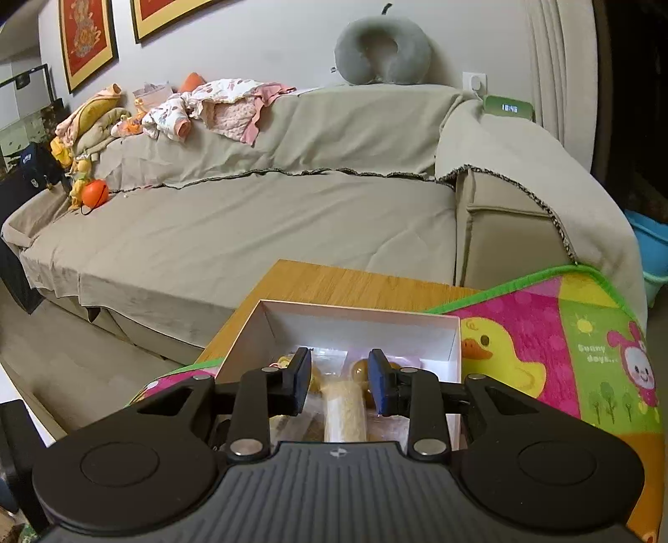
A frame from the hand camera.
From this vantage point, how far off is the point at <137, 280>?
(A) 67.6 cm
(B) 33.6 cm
A
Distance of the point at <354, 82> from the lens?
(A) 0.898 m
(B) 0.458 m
A
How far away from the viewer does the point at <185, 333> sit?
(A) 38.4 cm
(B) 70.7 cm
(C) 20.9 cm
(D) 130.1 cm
B
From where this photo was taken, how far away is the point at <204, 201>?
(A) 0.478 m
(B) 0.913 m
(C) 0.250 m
B
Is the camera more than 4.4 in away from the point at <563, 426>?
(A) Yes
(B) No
B
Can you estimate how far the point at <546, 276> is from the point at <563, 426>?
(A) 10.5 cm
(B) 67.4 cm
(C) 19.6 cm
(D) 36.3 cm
D
